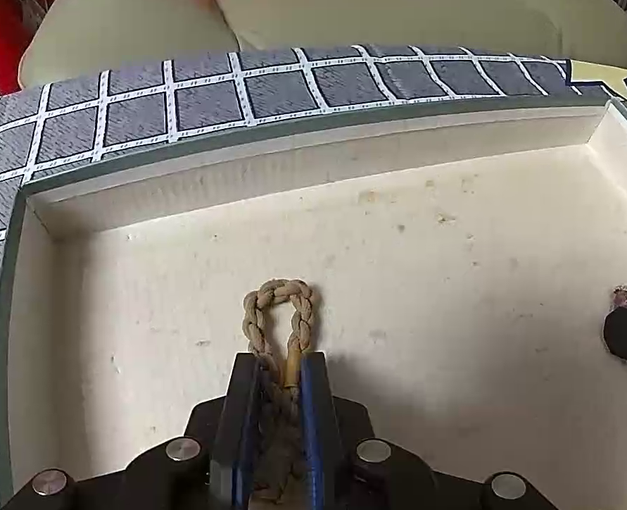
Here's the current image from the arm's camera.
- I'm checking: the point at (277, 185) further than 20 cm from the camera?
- no
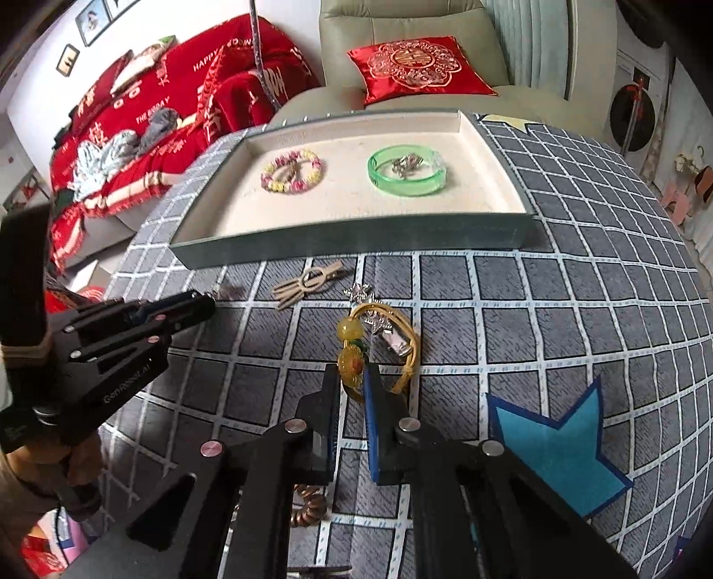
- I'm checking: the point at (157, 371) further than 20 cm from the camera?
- no
